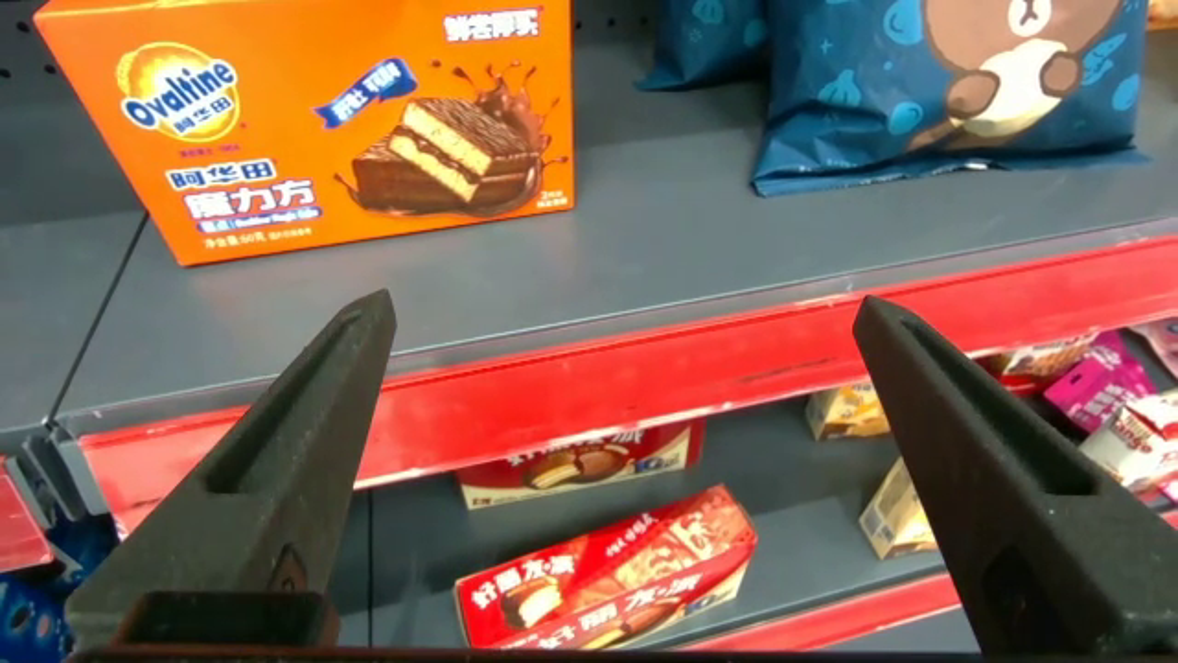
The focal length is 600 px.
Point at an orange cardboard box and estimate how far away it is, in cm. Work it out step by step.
Location: (313, 120)
Opposite edges: (100, 133), (575, 133)
Size in the image = 575 - 100 = 475 px
Real size ≈ 18.3 cm
Distance = focal length · real size / size in the image = 600 · 18.3 / 475 = 23.1 cm
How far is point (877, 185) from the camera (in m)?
0.308
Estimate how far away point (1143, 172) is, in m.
0.309
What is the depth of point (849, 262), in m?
0.260
